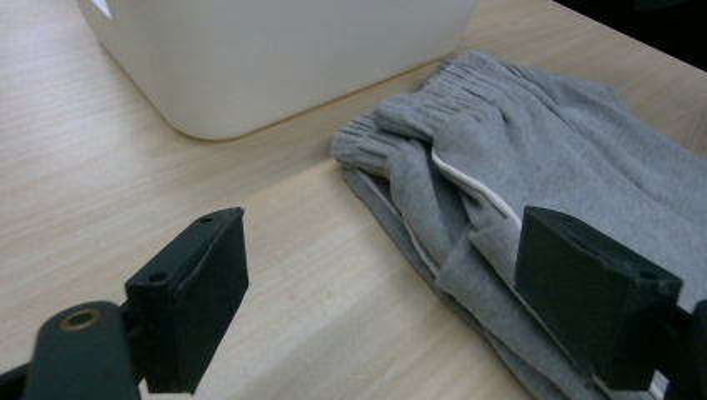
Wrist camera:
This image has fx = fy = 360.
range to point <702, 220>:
0.21 m
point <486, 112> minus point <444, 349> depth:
0.05 m
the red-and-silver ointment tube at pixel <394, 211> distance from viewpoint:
red-and-silver ointment tube not visible
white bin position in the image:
<275, 57>
